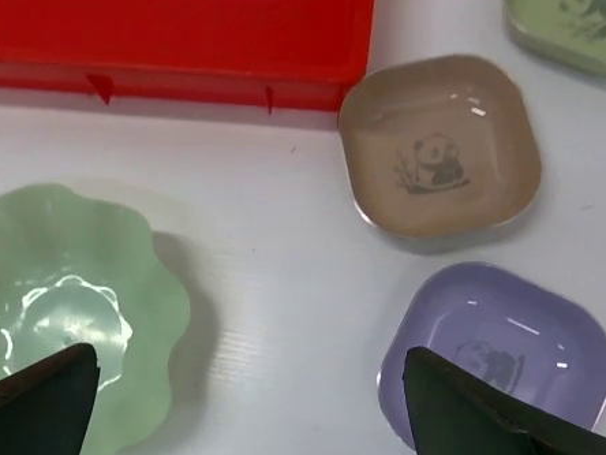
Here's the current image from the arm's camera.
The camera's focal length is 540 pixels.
Query: Is the brown dish at 442,156 over 2 inches wide? (Y/N)
Result: Y.
Query: Relative to the brown dish at 442,156, which way is the red plastic bin at 270,36 in the photo: right or left?
Result: Left.
Query: What horizontal direction, left or right, takes the pale-green scalloped plate at 42,268 to the red plastic bin at 270,36 in this picture?
Result: Right.
Query: Looking at the picture, is the brown dish at 442,156 down or up from the pale-green scalloped plate at 42,268? Just say which.
Result: Up.
Query: Picture-wise, is the pale-green scalloped plate at 42,268 up or down from the red plastic bin at 270,36?
Result: Down.
